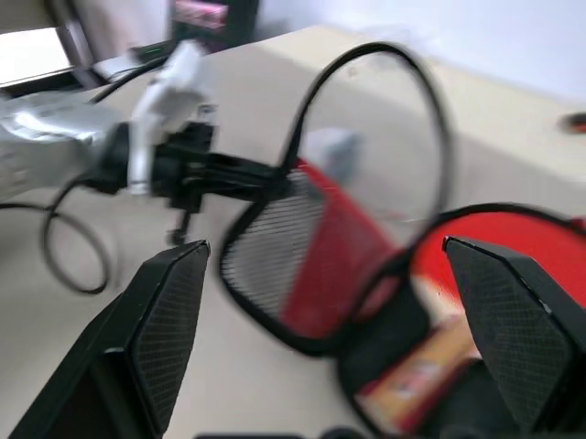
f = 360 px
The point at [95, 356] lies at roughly fifty-eight millimetres from the camera.
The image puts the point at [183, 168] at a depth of two hundred sixty-three millimetres.
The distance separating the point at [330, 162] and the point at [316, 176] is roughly thirty-eight millimetres.
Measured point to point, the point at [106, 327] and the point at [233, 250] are two hundred thirty-one millimetres apart.
